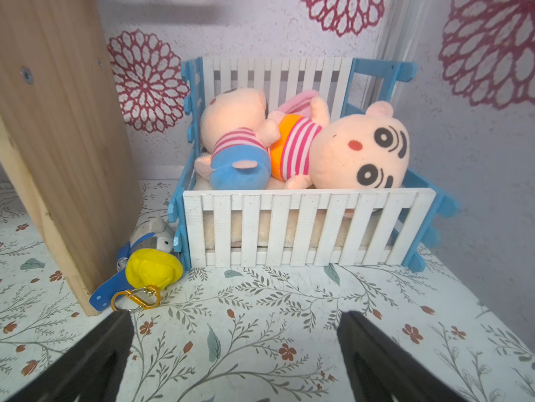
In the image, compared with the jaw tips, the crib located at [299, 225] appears higher.
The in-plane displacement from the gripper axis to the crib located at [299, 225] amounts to 7 centimeters right and 5 centimeters down.
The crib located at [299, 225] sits 18 centimeters from the gripper's fingertips.
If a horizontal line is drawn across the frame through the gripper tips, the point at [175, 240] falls above it.
